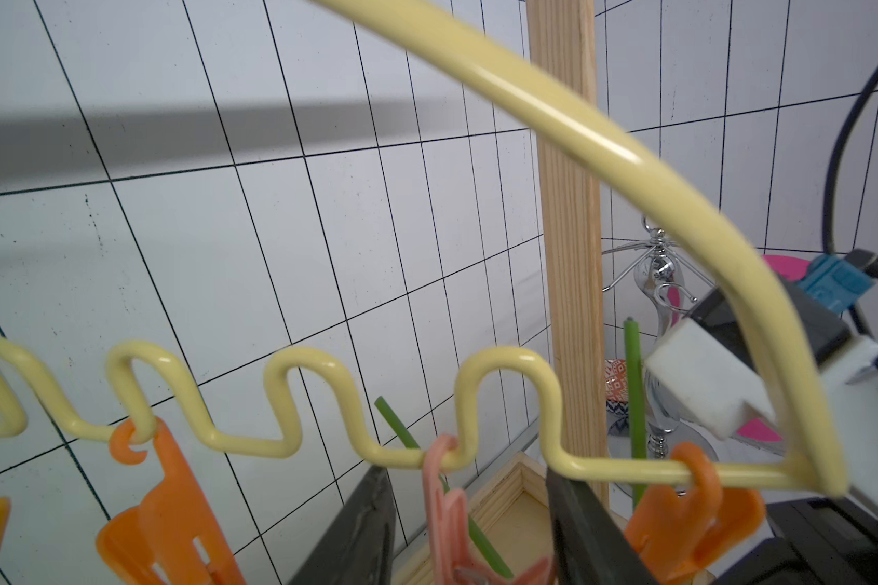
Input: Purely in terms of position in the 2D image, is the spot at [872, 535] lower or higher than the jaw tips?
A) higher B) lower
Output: B
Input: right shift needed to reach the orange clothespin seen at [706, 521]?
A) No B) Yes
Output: B
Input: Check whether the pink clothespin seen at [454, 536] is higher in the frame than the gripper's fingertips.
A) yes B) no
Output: B
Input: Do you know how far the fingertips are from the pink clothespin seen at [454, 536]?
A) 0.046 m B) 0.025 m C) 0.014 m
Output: C
